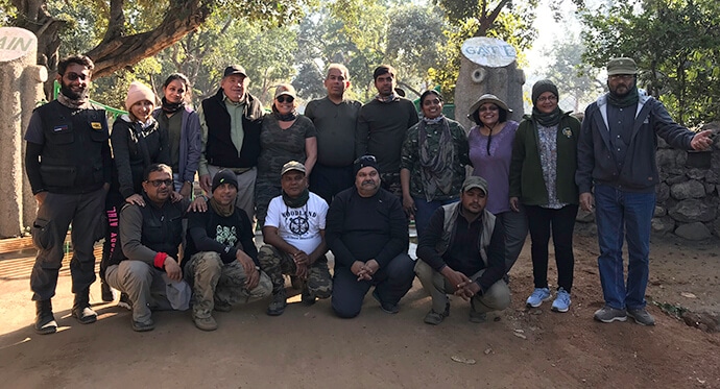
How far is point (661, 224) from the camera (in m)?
6.906
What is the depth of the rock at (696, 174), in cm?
671.5
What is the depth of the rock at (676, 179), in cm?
684.4
